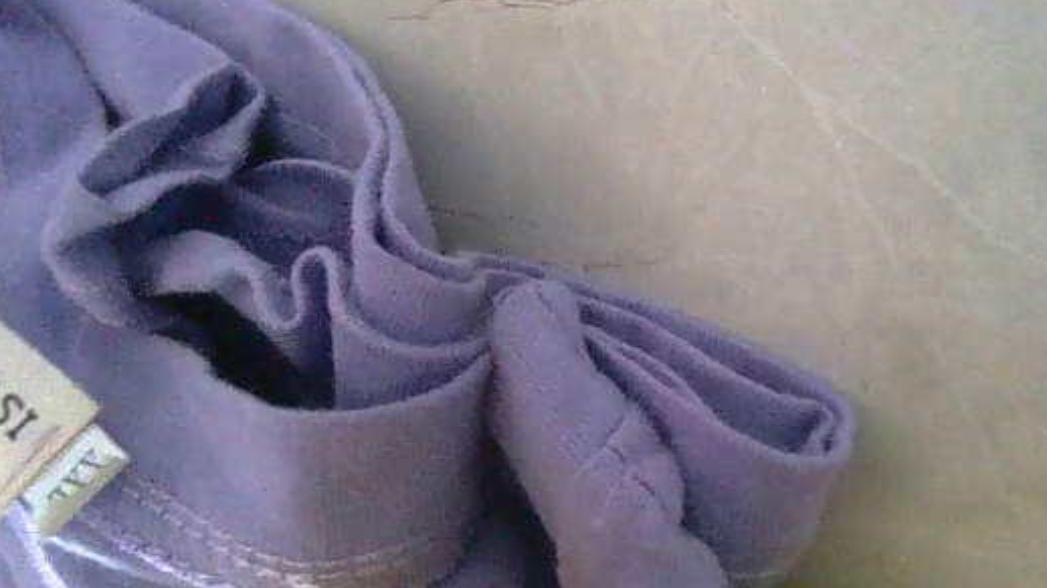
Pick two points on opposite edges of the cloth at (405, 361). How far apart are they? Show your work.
True span ≈ 7.7 cm
Edge pixels: (53, 360), (786, 364)
Apparent span = √((786 - 53)² + (364 - 360)²) = 733 px
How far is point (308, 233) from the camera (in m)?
0.095
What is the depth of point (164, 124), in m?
0.096
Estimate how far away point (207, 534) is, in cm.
7.7
